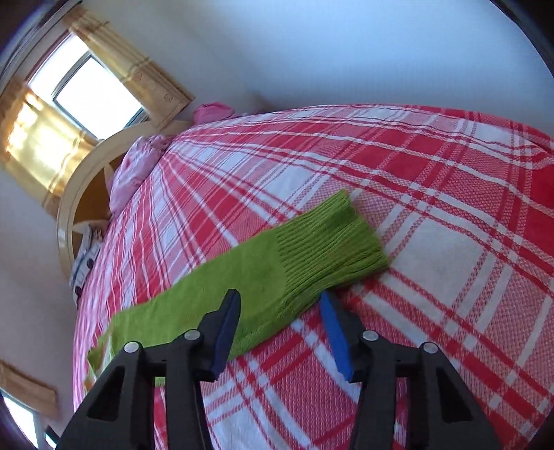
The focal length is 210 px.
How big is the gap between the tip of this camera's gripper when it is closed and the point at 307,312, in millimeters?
27

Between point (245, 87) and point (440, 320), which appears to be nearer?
point (440, 320)

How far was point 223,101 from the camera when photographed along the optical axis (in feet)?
4.945

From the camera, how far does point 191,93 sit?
1320 mm

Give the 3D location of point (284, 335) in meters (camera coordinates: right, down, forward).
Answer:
(0.004, 0.069, 0.140)

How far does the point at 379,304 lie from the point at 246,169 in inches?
11.00

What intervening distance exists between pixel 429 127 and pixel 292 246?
207mm

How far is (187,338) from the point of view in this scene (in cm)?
7.4

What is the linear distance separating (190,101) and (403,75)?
1.444 m

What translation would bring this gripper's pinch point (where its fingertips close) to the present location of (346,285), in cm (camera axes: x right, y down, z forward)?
(4.6, -0.4, 1.0)

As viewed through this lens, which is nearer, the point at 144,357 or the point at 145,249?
the point at 144,357

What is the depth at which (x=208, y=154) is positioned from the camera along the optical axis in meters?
0.491

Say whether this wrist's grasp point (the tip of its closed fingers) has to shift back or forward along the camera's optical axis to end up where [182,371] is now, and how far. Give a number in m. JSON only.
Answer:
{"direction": "back", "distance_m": 0.072}

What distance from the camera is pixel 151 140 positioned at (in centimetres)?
107.5

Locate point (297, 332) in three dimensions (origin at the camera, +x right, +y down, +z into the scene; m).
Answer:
(0.013, 0.065, 0.137)

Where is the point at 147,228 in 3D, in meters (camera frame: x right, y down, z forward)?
(-0.350, -0.027, 0.492)

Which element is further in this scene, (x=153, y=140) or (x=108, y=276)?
(x=153, y=140)

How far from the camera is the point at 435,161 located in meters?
0.149

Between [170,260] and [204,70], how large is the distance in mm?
1790

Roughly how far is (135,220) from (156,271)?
0.454m

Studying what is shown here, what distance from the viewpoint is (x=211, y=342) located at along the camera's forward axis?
0.248 feet

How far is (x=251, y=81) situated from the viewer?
143.5 cm

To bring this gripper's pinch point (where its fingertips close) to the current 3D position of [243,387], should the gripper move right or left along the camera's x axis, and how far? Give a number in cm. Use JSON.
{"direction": "left", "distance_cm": 2.8}

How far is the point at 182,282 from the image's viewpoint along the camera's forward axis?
9.77 inches

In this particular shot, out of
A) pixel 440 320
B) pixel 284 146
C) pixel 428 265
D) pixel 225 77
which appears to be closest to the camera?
pixel 440 320

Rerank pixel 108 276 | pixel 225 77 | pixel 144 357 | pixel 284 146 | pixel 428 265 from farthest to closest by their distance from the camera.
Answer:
1. pixel 225 77
2. pixel 108 276
3. pixel 284 146
4. pixel 428 265
5. pixel 144 357

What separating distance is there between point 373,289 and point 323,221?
73 mm
